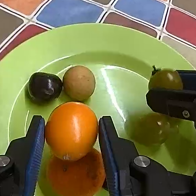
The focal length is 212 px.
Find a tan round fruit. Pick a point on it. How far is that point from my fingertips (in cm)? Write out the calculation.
Where the fingertips would meet: at (71, 123), depth ≈ 13.1 cm
Tan round fruit: at (79, 82), depth ≈ 17.2 cm
Forward = object depth - fingertip depth = 17.2 - 13.1 = 4.1 cm
Right of the fingertips ≈ 0.7 cm
Down from the fingertips ≈ -2.3 cm
Distance = sqrt(forward^2 + right^2 + down^2) = sqrt(4.1^2 + 0.7^2 + (-2.3)^2) = 4.8 cm
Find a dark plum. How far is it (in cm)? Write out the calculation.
Location: (45, 88)
Edge pixels: (26, 88), (62, 88)
Span in the image = 62 - 26 = 36 px
Physical span ≈ 2.9 cm
Depth = focal length * physical span / span in the image = 212 * 2.9 / 36 = 17.1 cm
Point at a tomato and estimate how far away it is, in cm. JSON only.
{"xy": [165, 78], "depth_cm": 14.5}
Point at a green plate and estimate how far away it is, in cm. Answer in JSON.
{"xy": [4, 109], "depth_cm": 16.5}
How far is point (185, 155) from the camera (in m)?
0.150
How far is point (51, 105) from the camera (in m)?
0.180
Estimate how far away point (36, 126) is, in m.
0.109
